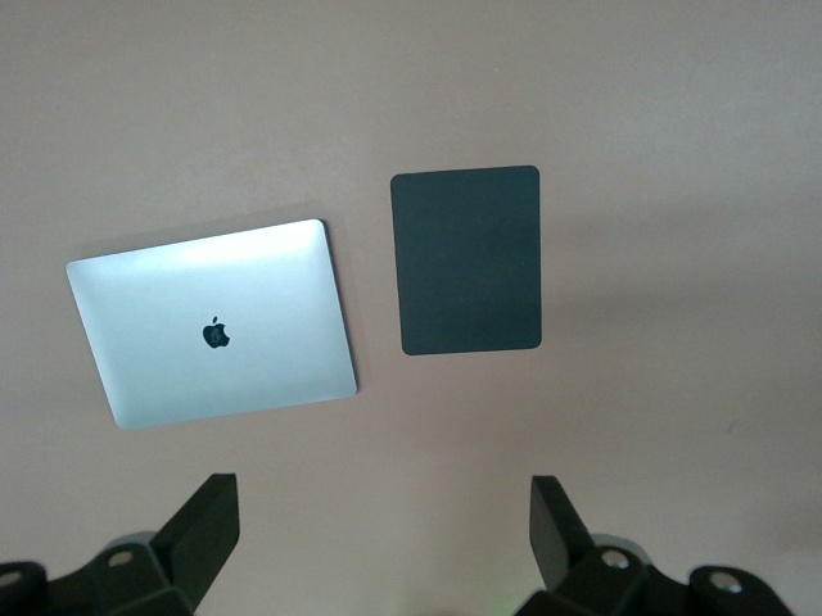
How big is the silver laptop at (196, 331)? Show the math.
Actual size ~ 30.6 cm
Opposite edges: (91, 350), (339, 306)
Size in the image = sqrt((339 - 91)**2 + (350 - 306)**2) = 252 px
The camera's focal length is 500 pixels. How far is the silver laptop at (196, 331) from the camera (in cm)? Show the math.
Depth = focal length * actual size / size in the image = 500 * 30.6 / 252 = 60.7 cm
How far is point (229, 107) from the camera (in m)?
0.536
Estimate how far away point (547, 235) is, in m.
0.561
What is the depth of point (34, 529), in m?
0.652
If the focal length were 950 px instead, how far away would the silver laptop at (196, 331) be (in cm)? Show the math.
Depth = focal length * actual size / size in the image = 950 * 30.6 / 252 = 115.4 cm
